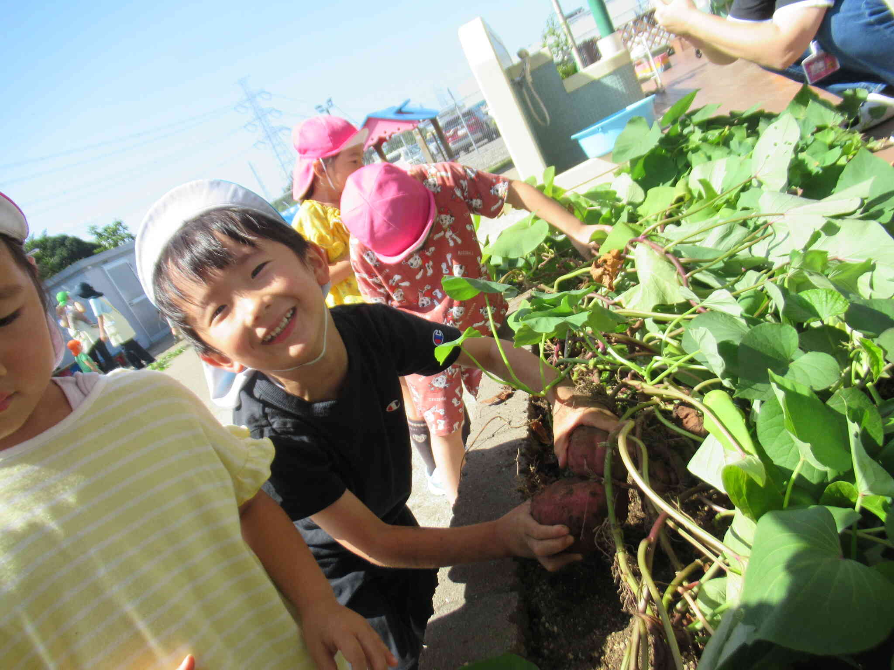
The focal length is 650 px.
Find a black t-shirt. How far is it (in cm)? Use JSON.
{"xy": [349, 425], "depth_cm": 87.0}
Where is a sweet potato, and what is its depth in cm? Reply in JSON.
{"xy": [576, 509], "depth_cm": 70.6}
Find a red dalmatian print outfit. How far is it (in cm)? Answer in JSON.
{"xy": [428, 275], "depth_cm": 125.5}
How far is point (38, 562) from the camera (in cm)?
61.7
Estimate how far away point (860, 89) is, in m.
1.20
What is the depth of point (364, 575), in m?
0.93
